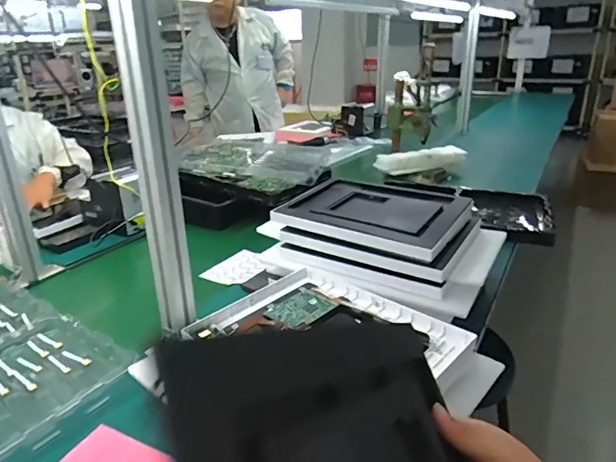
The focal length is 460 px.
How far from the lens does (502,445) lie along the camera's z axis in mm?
341

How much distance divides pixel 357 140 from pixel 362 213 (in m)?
1.401

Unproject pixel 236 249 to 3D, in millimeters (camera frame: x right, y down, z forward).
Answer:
(-196, 51, 1245)

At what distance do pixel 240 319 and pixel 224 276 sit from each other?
0.283 metres

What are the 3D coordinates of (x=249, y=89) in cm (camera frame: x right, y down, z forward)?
(-29.6, -71.0, 227.3)

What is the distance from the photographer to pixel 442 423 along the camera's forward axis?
0.345 metres

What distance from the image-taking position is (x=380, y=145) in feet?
7.077

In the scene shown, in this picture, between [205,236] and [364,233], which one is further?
[205,236]

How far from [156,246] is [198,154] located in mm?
838

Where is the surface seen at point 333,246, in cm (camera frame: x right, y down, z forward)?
(4.3, 2.7, 79.6)

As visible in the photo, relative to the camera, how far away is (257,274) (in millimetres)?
914

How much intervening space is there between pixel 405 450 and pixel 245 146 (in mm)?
1346

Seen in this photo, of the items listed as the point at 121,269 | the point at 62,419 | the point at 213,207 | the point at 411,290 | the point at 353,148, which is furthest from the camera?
the point at 353,148

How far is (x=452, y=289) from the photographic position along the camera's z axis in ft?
2.348

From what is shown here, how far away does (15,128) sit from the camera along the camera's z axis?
1445 mm

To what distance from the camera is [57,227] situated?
1168mm

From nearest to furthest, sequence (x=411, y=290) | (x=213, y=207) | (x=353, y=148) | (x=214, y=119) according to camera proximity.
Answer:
1. (x=411, y=290)
2. (x=213, y=207)
3. (x=353, y=148)
4. (x=214, y=119)

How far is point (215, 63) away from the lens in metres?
2.252

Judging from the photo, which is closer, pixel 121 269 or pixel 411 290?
pixel 411 290

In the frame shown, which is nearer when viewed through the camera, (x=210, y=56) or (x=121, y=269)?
(x=121, y=269)

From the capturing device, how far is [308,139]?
6.839ft

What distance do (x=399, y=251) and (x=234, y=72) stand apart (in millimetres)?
1775

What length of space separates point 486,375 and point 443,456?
0.324 metres
